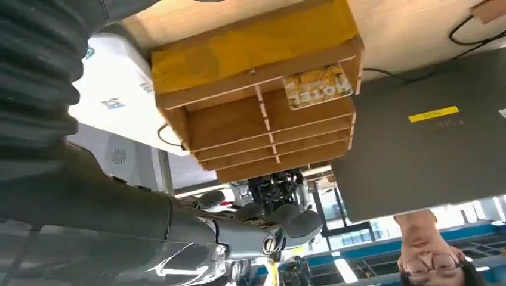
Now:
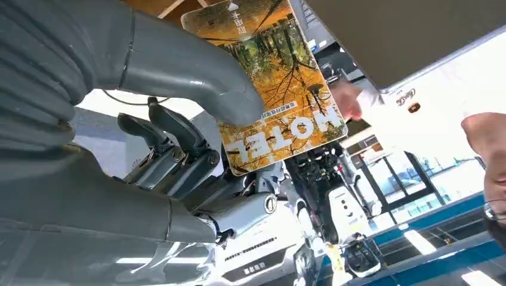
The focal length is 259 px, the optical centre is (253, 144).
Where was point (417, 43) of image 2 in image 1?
[375, 200]
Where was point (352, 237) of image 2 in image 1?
[293, 259]
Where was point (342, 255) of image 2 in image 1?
[279, 272]
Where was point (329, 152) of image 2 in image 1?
[291, 179]
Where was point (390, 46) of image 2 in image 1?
[362, 195]
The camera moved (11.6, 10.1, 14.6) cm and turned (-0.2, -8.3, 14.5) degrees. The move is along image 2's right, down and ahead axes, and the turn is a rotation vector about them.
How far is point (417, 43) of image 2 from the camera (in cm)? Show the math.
Same point in image 1: (375, 200)
Lens distortion: small
With the camera's turn undone = (375, 200) rotated by (0.2, 8.3, -14.5) degrees = (436, 164)
Shift in y = 164 - 43 = 121 px
Pixels from centre = 164 - 144 = 20 px
Depth = (focal length * move down - pixels from centre * move ahead) / shift = (259 * 10.1 - 20 * 14.6) / 121 = (2615.9 - 292) / 121 = 2323.9 / 121 = 19.2 cm
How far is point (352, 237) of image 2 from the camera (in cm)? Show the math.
Same point in image 1: (293, 259)
Lens distortion: small
With the camera's turn undone = (293, 259) rotated by (0.2, 8.3, -14.5) degrees = (361, 244)
Shift in x = 361 - 352 = 9 px, too small to triangulate
Depth by eye ≈ 190.4 cm
